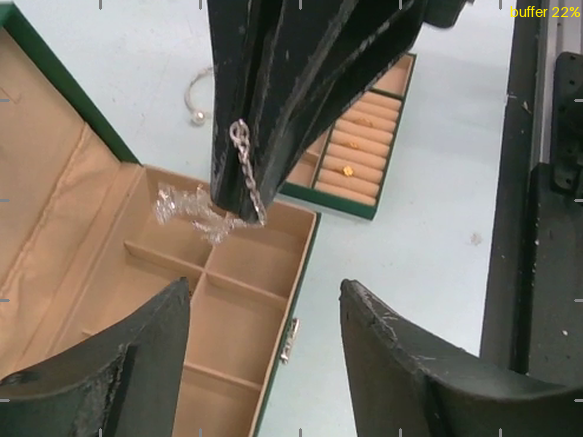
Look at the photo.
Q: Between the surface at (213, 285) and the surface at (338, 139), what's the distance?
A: 7.9 inches.
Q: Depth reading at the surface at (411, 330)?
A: 4.0 inches.
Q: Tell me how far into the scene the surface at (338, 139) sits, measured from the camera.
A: 19.4 inches.
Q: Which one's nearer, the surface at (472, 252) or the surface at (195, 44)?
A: The surface at (472, 252).
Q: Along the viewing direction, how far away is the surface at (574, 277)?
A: 17.8 inches.
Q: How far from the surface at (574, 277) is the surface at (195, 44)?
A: 19.3 inches.
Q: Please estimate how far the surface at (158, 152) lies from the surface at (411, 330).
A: 17.4 inches.
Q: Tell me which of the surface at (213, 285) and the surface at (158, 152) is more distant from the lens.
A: The surface at (158, 152).
